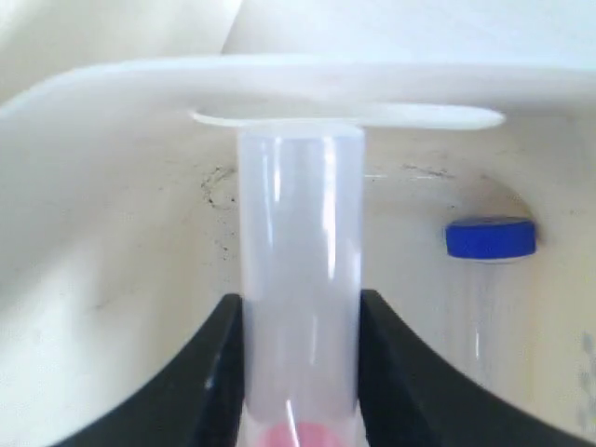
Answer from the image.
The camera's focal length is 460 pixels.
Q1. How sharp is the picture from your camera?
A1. The image is soft and slightly blurry, with little fine detail.

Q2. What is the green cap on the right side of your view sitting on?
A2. The cap is blue, on a clear tube.

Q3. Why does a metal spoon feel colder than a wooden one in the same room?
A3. Metal conducts heat away from your hand faster than wood does.

Q4. Give me the depth of the blue-capped tube at 491,238.
A4. 208 millimeters

Q5. Is the surface at 547,389 or the surface at 282,294 the nearer one?
A5. the surface at 282,294

Q6. Compute the depth of the surface at 456,316 in camera coordinates.
A6. 219 millimeters

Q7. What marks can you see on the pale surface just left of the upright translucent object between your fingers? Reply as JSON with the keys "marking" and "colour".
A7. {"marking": "small specks and smudges", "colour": "dark"}

